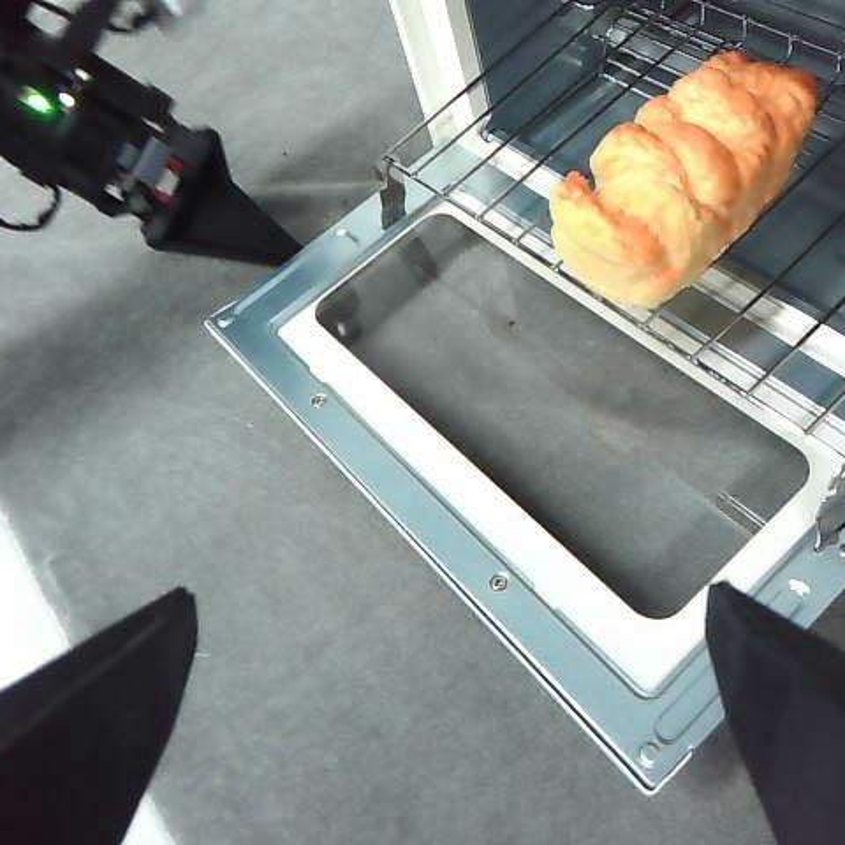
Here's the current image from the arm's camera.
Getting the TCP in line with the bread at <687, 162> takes 8.0 cm right and 5.6 cm up.
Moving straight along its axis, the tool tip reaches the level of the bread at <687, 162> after 17.9 cm.
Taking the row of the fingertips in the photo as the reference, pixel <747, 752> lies below it.
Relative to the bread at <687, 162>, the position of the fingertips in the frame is lower.
